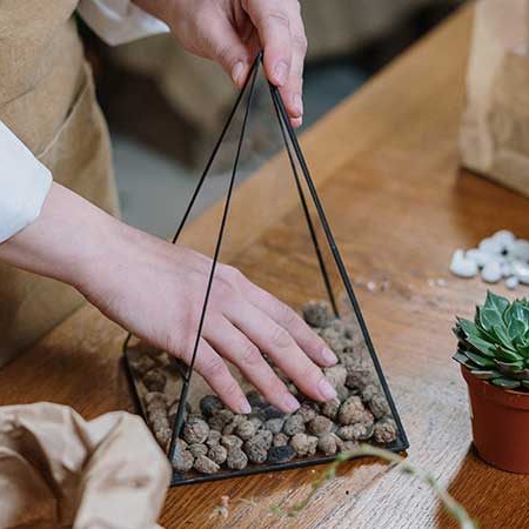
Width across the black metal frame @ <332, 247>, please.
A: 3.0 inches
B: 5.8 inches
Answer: B
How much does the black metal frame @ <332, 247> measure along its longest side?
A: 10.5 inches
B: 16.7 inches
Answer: A
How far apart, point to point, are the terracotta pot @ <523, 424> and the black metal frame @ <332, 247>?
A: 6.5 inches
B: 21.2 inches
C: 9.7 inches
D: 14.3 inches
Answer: A
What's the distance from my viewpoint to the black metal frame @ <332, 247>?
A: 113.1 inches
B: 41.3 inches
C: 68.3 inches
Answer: B
